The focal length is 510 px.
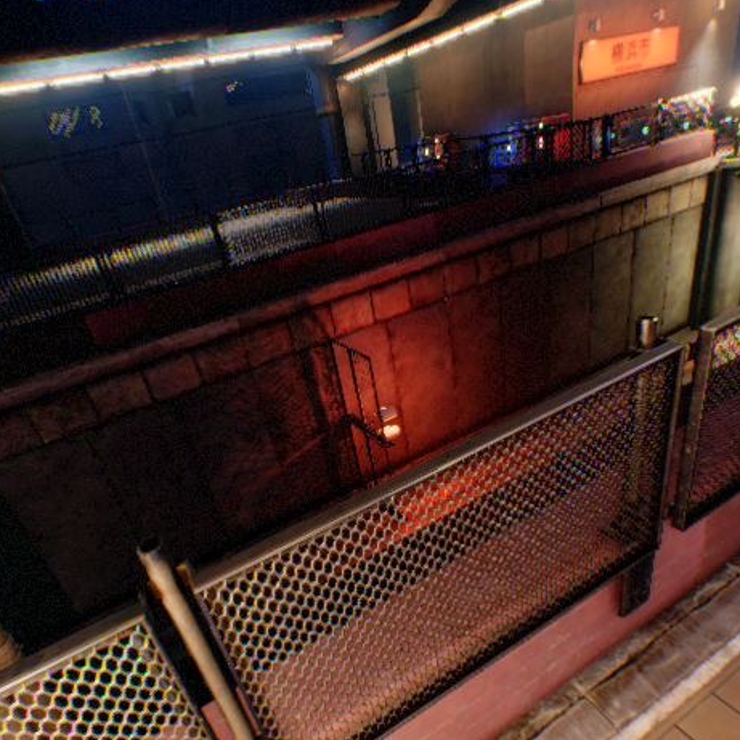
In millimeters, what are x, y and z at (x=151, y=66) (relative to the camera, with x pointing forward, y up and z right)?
(25531, 14056, -10298)

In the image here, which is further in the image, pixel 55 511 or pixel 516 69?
pixel 516 69

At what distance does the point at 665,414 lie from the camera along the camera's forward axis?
95.6 inches

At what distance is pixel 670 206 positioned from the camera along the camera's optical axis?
1901cm

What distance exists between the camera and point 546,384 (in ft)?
60.7

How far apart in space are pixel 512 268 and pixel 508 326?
1.79 metres

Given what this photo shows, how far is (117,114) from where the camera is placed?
124 ft

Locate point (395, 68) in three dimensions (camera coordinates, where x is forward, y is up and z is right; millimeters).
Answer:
(51646, 27829, 2302)

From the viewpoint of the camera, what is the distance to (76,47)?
19.4 meters

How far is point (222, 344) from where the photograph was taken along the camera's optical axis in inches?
481

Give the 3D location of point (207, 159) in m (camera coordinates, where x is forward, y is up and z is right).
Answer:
(42.41, 16.38, -12.92)

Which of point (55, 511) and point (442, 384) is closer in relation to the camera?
point (55, 511)

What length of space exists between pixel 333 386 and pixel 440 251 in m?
4.68

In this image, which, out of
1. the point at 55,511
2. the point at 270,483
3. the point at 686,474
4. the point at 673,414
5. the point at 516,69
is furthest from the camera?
the point at 516,69

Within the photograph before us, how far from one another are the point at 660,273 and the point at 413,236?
11.1 m

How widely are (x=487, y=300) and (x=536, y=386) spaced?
4.15 m

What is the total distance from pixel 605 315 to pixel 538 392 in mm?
3743

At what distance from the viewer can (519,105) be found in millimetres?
28811

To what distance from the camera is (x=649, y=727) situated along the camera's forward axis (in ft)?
9.35

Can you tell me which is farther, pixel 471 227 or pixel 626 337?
pixel 626 337

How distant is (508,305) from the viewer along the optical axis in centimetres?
1652

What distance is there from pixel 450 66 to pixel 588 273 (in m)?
20.4

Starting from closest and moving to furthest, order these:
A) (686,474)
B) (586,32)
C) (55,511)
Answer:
(686,474), (55,511), (586,32)
